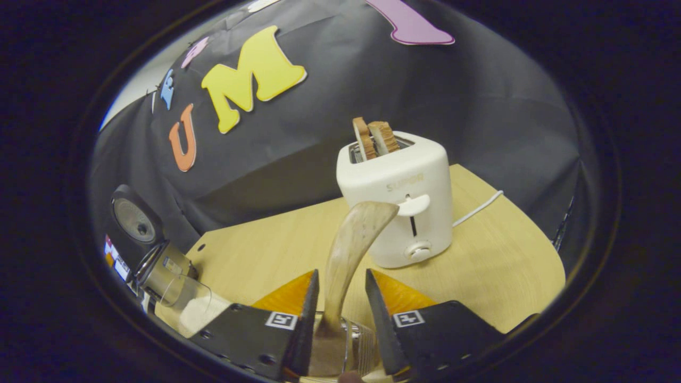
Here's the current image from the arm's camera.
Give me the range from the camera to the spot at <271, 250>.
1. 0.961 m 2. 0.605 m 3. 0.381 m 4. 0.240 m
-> 3. 0.381 m
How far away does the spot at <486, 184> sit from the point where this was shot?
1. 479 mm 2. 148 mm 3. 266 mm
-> 3. 266 mm
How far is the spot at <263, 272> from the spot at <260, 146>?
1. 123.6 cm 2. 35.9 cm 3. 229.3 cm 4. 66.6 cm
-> 2. 35.9 cm
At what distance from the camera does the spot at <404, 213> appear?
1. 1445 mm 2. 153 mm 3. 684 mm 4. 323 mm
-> 2. 153 mm
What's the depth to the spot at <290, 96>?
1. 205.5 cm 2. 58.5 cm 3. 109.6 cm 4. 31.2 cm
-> 4. 31.2 cm
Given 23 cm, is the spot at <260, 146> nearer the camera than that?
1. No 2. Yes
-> 1. No
